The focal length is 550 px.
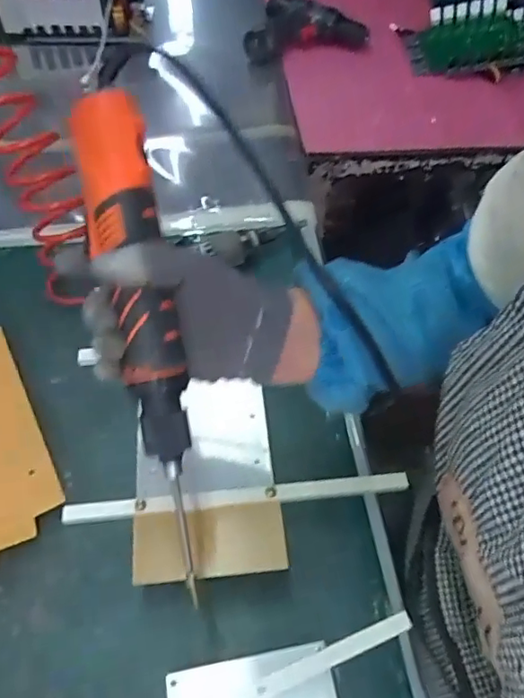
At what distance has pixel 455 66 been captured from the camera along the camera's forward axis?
0.965m

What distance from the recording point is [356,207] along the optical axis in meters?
1.168

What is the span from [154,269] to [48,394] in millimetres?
325

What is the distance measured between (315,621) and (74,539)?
0.226 meters

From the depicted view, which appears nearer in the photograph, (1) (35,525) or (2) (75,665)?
(2) (75,665)

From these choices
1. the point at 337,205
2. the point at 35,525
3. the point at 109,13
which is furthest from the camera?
the point at 337,205

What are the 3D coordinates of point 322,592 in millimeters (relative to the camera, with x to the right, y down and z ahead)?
(53, 213, 484)

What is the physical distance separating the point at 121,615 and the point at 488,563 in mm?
330

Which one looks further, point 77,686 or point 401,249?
point 401,249

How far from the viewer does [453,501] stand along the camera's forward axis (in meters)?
0.318

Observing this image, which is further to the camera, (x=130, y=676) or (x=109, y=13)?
(x=109, y=13)

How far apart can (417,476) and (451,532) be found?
17.6cm

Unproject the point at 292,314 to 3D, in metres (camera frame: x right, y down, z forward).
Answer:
(0.020, -0.022, 0.359)

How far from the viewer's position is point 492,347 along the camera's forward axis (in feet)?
0.975

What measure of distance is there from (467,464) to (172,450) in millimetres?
175

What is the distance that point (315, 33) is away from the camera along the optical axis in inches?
37.89

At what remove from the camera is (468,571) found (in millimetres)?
306

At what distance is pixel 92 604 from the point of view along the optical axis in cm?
47.7

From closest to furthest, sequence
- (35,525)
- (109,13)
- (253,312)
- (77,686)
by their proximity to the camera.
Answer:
(253,312), (77,686), (35,525), (109,13)

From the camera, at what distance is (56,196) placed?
0.686 meters

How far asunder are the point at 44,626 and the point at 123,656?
0.237ft

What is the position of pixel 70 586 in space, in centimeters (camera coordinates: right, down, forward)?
(-16.8, 20.8, 48.4)

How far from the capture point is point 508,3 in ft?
3.396
